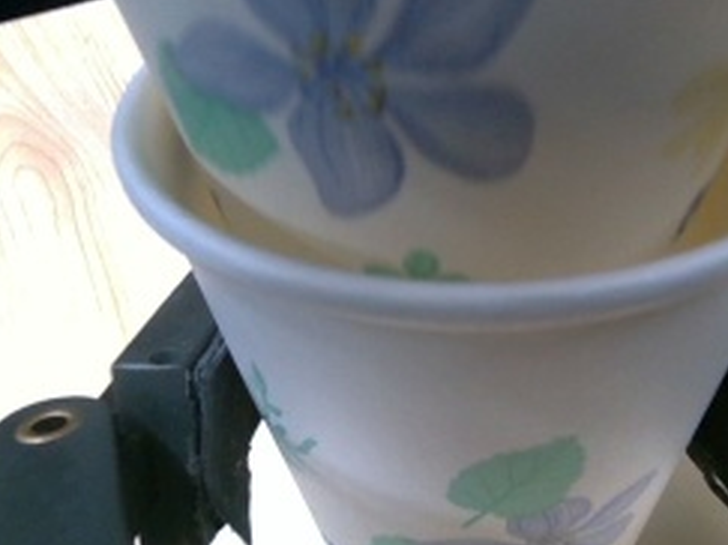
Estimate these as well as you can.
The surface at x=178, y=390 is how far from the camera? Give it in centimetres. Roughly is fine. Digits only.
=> 7
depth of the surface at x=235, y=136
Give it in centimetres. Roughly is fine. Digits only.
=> 5
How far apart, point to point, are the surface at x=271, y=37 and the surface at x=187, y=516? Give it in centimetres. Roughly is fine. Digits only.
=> 6
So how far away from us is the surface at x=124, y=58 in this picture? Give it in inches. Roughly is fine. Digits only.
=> 14
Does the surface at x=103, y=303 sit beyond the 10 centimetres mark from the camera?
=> yes
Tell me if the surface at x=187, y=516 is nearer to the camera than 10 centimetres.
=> yes
